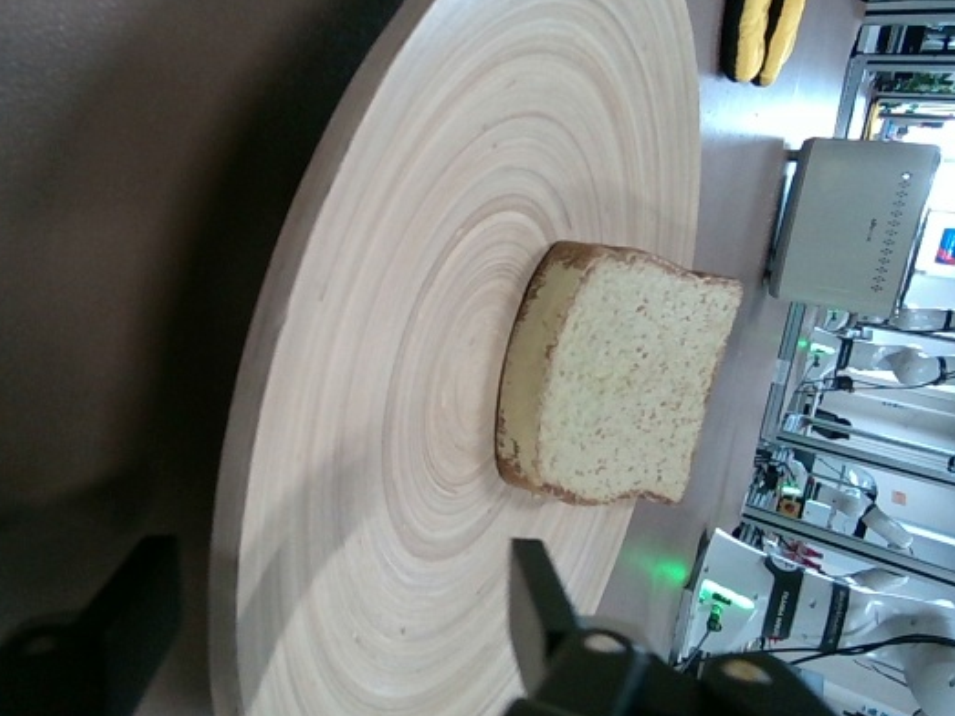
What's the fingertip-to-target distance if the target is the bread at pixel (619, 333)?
0.172 meters
